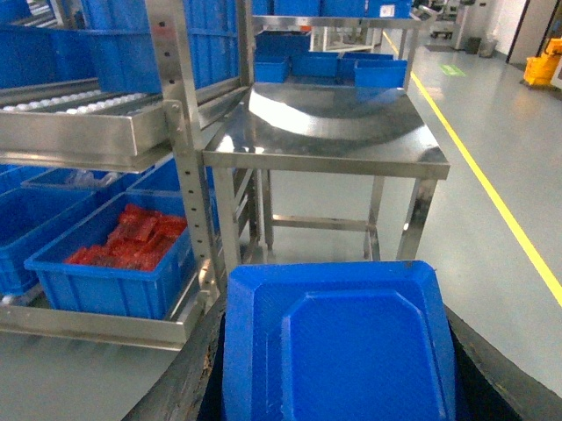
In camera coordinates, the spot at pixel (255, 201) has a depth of 158.7 centimeters.
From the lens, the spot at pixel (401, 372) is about 6.5 centimeters away.
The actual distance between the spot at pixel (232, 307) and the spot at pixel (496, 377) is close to 5.1 centimeters.
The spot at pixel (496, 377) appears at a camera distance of 6.4 centimeters.
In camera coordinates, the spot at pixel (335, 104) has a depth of 109.9 centimeters.
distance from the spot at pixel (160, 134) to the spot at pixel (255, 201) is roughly 89.4 centimeters
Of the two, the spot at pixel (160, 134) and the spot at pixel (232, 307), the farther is the spot at pixel (160, 134).
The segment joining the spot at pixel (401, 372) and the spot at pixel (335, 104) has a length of 111.1 centimeters.
